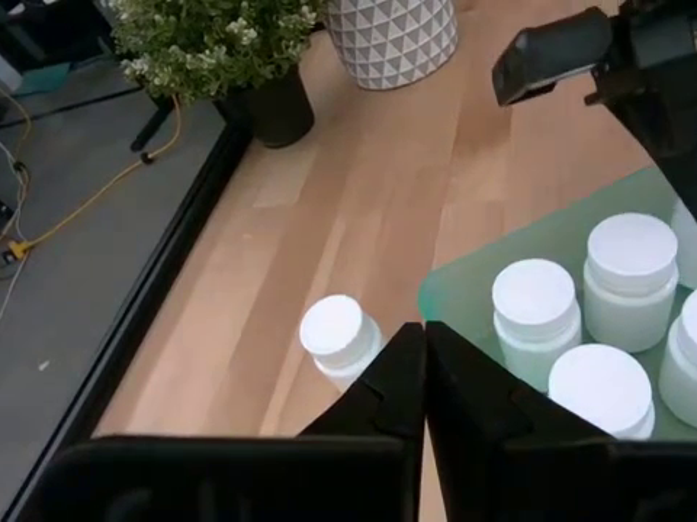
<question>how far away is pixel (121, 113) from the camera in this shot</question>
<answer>Roughly 315.8 centimetres</answer>
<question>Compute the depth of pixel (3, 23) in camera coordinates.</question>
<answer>Roughly 359.7 centimetres</answer>
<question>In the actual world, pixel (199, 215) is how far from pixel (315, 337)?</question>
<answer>Roughly 27.4 centimetres</answer>
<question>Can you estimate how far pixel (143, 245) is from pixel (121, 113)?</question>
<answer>Roughly 153.2 centimetres</answer>
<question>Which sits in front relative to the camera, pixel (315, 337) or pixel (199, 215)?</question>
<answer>Pixel (315, 337)</answer>
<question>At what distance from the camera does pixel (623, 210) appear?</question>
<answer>Roughly 23.6 centimetres</answer>
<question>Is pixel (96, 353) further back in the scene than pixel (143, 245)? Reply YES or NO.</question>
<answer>NO</answer>
